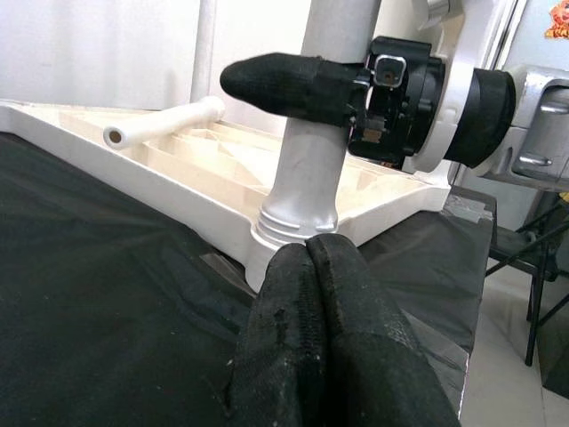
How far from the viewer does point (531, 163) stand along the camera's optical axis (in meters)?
0.175

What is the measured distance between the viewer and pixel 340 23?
16.8 centimetres

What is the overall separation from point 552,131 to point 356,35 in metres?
0.103

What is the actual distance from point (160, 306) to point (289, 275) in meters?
0.147

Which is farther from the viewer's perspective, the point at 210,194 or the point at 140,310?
the point at 210,194

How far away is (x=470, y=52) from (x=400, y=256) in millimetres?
212

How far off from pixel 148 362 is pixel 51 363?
3.9 cm

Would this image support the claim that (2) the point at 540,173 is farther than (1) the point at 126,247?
No

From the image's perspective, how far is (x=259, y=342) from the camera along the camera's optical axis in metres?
0.061

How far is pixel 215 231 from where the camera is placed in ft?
0.871

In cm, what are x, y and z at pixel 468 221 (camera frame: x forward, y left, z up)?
(52.2, -26.0, -1.2)

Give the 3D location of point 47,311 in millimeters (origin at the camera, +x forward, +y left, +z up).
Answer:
(178, 122, -49)

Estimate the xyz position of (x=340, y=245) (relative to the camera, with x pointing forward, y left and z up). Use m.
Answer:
(0.086, -0.012, -0.007)

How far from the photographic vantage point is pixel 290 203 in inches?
8.39

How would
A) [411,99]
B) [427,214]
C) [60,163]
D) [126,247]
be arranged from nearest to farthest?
[411,99] → [126,247] → [60,163] → [427,214]

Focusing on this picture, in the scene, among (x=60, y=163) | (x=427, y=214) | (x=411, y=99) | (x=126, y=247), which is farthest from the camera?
(x=427, y=214)

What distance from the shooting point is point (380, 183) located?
1.500 ft

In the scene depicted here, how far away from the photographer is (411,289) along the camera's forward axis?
0.282 meters

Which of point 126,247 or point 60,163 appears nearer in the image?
point 126,247

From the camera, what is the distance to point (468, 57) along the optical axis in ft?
0.528

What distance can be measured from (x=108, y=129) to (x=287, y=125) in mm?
227

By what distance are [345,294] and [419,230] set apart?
0.386 metres

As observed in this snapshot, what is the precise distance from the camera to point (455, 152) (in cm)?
18.4
